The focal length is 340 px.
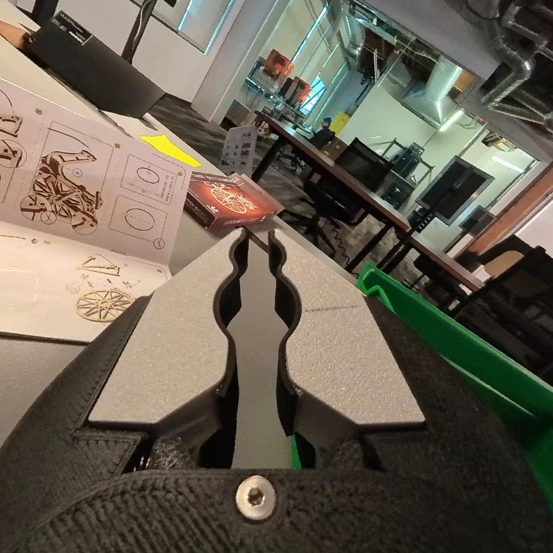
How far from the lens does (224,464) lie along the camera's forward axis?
0.170m

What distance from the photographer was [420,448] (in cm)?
6.3

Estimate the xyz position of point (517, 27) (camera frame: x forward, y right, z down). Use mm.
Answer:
(3572, 2501, -2616)

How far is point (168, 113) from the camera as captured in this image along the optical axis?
12.956 ft

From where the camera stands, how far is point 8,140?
0.199 metres

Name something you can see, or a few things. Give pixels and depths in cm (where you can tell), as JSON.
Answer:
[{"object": "instruction booklet", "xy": [30, 191], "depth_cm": 20.6}, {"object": "green bin", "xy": [511, 427]}, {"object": "dark red box", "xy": [234, 202]}]

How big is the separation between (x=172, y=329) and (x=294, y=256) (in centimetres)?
4.7

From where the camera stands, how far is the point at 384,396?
0.234 ft

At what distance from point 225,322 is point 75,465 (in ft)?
0.171

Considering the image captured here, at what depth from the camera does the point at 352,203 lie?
9.941 feet

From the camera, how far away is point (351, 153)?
3.116 meters

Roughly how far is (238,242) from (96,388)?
6.7 cm

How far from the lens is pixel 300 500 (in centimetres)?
5.2

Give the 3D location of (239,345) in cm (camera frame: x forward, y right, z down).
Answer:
(24.8, -2.8, 5.0)

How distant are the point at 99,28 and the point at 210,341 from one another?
14.477 feet
